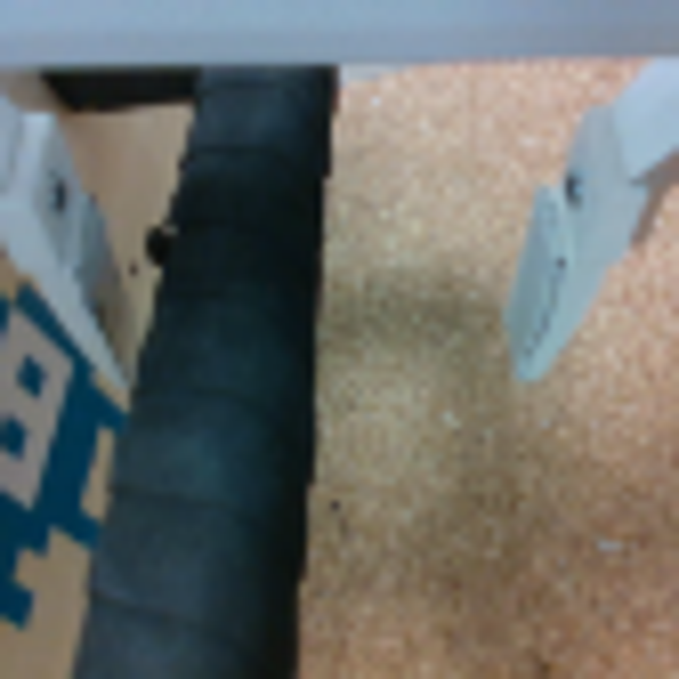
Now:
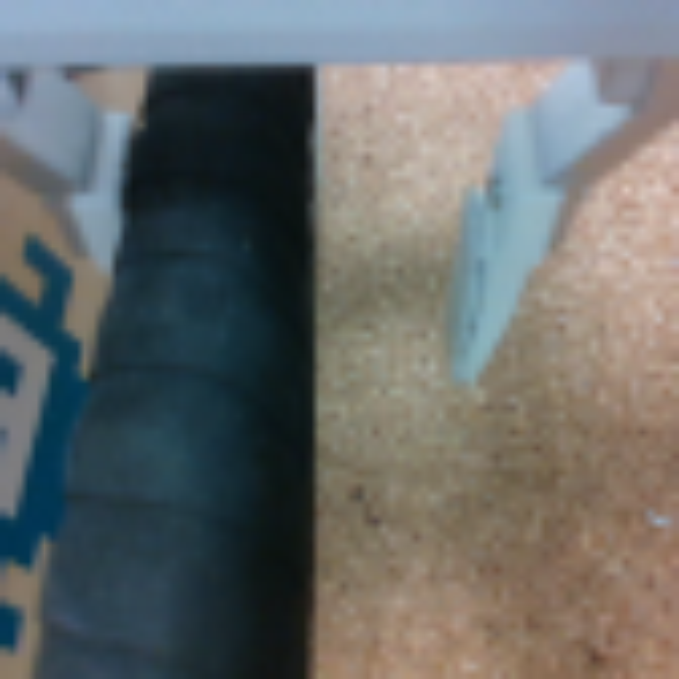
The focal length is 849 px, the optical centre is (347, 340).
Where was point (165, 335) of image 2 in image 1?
[200, 362]
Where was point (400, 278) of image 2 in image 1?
[384, 311]
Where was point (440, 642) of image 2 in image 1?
[402, 647]
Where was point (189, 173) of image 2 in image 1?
[223, 223]
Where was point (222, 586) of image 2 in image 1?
[242, 571]
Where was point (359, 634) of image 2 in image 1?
[328, 636]
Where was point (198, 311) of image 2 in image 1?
[227, 343]
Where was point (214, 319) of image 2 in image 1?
[241, 350]
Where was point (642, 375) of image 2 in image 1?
[600, 417]
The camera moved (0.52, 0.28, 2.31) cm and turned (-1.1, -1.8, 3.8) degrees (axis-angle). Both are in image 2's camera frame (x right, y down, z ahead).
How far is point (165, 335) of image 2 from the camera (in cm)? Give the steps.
In image 1: (200, 362)
Lens distortion: small
Corrected for the turn = (200, 362) rotated by (1.1, 1.8, -3.8) degrees = (229, 354)
Disparity in x = 229 − 165 = 64 px
Pixels from centre = 229 − 347 = -118 px
Depth = (focal length × move right − pixels from centre × move ahead) ÷ disparity = (849 × 0.52 − (-118) × 2.31) ÷ 64 = (441.48 − (-272.58)) ÷ 64 = 714.06 ÷ 64 = 11.2 cm
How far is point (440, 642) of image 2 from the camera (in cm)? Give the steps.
In image 1: (402, 647)
Lens distortion: small
Corrected for the turn = (402, 647) rotated by (1.1, 1.8, -3.8) degrees = (448, 624)
Disparity in y = 624 − 642 = -18 px
Pixels from centre = 624 − 340 = 284 px
Depth = (focal length × move down − pixels from centre × move ahead) ÷ disparity = (849 × 0.28 − 284 × 2.31) ÷ (-18) = (237.72 − 656.04) ÷ (-18) = -418.32 ÷ (-18) = 23.2 cm
